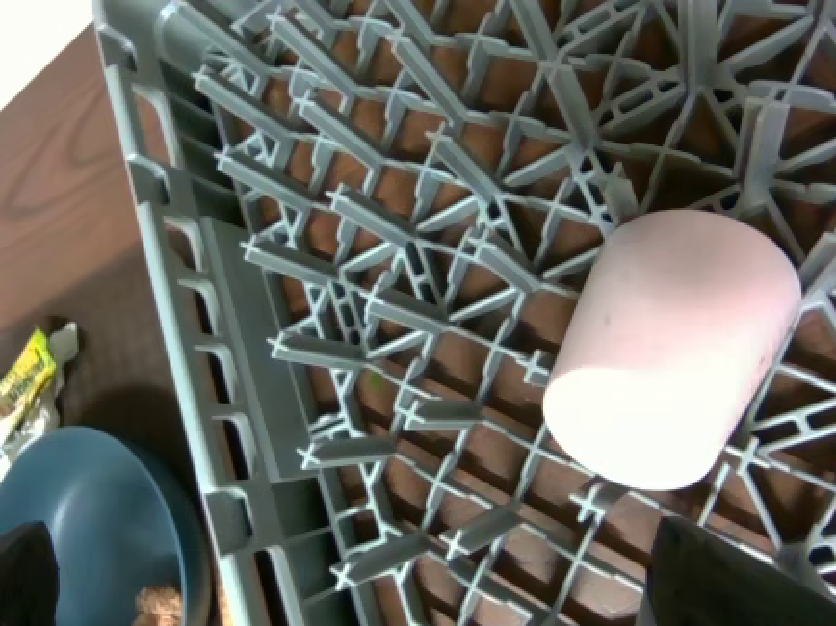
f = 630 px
With respect to the gripper tips, the lateral displacement of the pink cup is 10.6 cm to the right.
Along the gripper's pointing direction, the pink cup lies ahead of the fingertips by 11.9 cm.
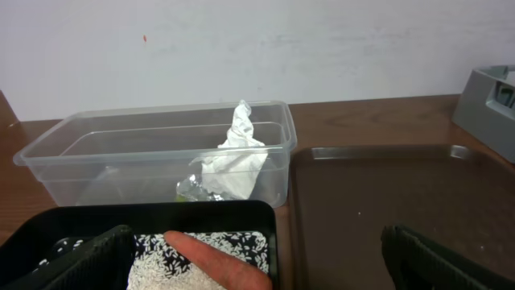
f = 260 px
With respect to the gripper tips, the lateral displacement of the black tray at (x=70, y=224) is 22.0 cm to the left.
Along the gripper's pointing direction, the carrot stick lies ahead of the fingertips by 8.7 cm.
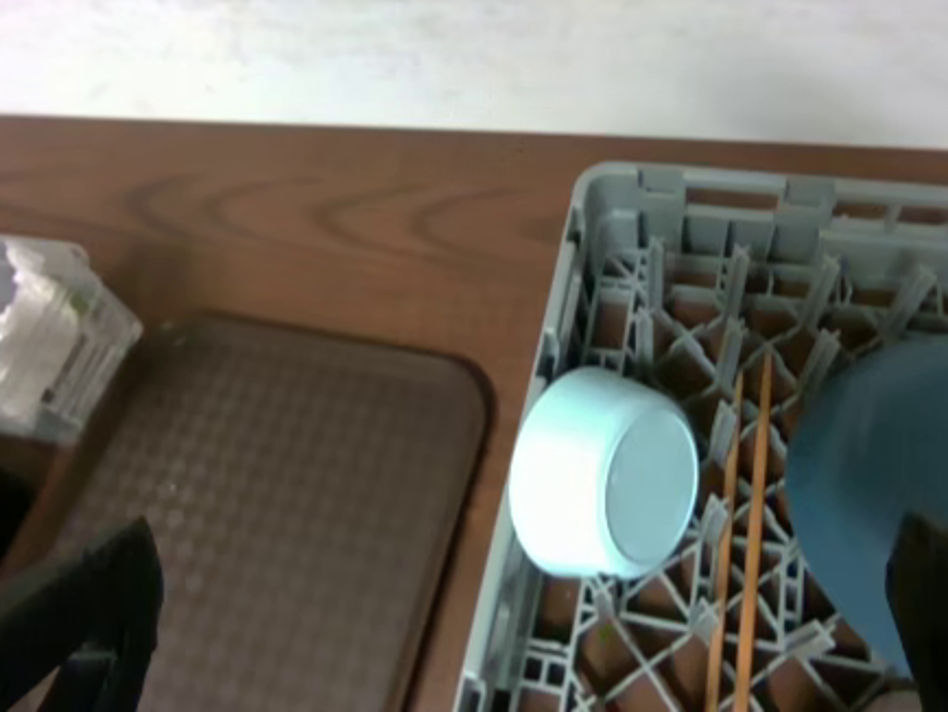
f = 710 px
With respect to the gripper tips, the lateral displacement of the white bowl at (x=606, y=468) is 3.7 cm to the right.
Along the gripper's pointing direction, the white bowl lies ahead of the fingertips by 21.7 cm.
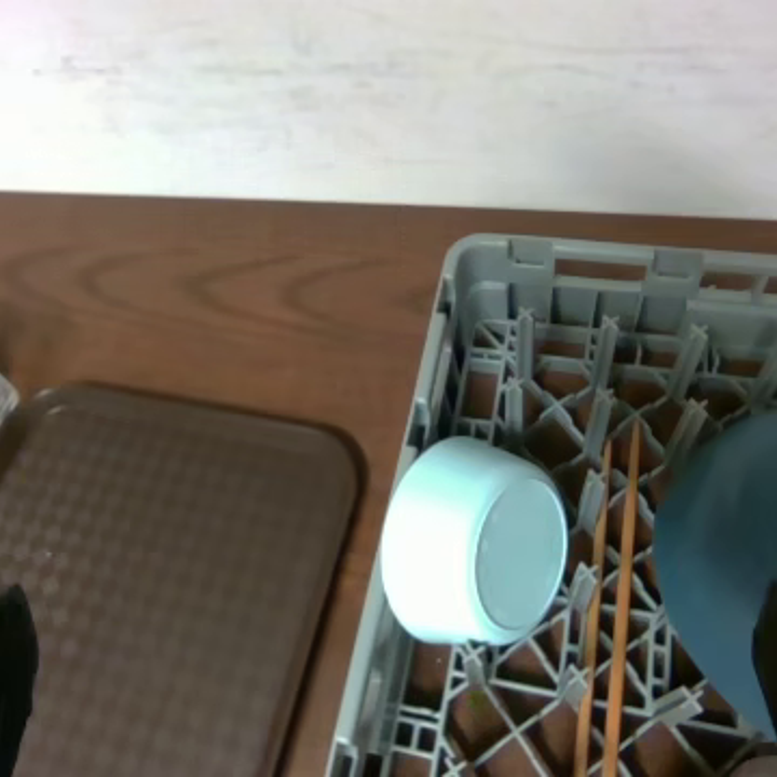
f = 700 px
With respect to the gripper tips, the lateral displacement of the white bowl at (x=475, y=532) is 3.7 cm to the right.
Along the gripper's pointing direction, the white bowl lies ahead of the fingertips by 21.8 cm.
